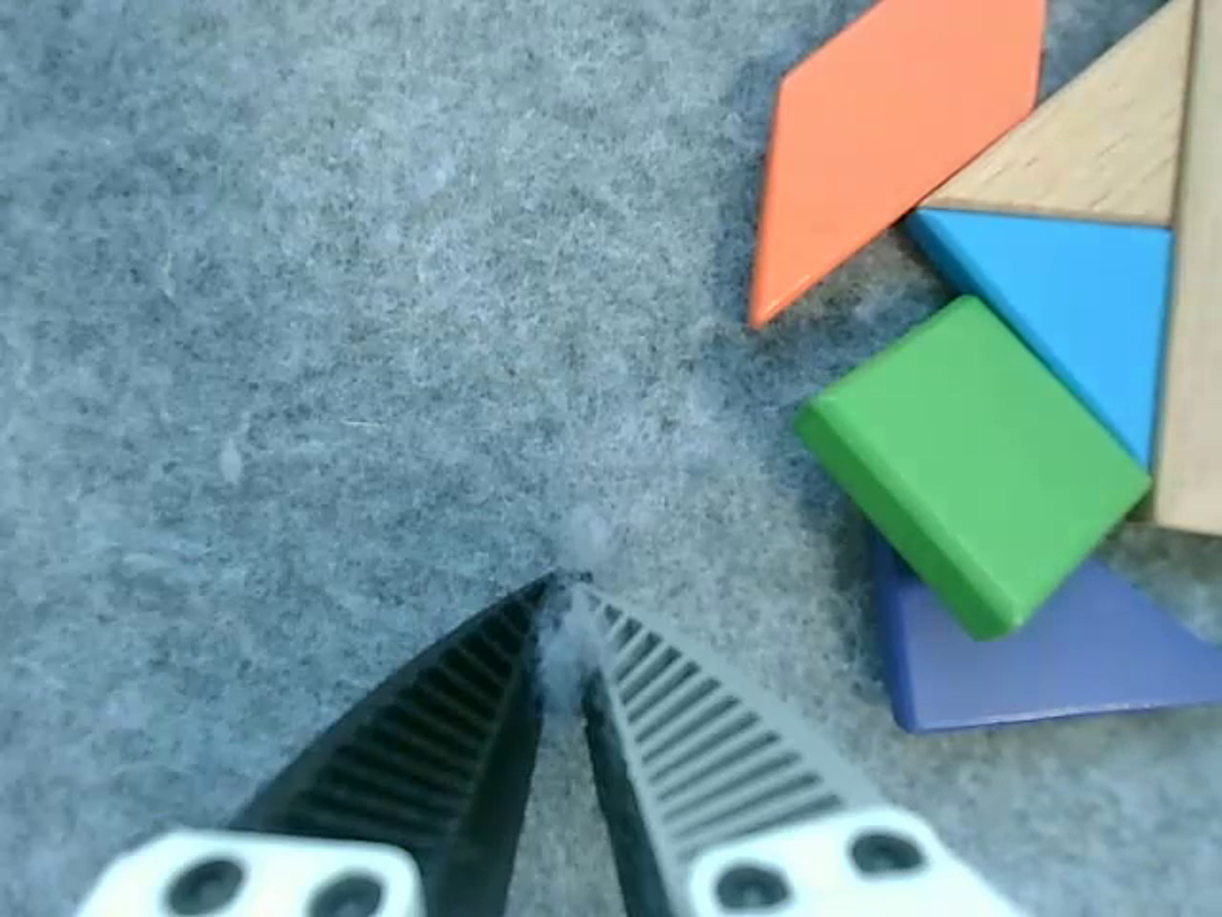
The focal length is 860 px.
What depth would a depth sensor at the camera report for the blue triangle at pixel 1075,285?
around 12.0 cm
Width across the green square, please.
around 3.6 cm
